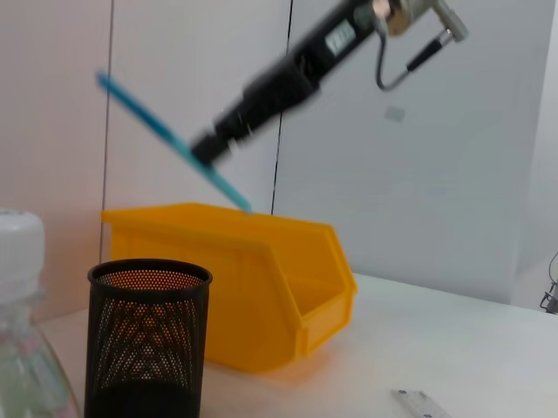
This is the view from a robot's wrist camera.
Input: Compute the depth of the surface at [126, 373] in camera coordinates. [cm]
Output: 33.8 centimeters
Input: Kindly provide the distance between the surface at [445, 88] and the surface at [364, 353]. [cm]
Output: 45.4 centimeters
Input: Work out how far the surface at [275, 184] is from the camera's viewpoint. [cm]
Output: 93.5 centimeters
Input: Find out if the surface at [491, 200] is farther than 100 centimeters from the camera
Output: Nope
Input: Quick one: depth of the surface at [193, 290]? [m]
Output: 0.340 meters
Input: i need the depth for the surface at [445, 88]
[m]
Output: 0.801 meters
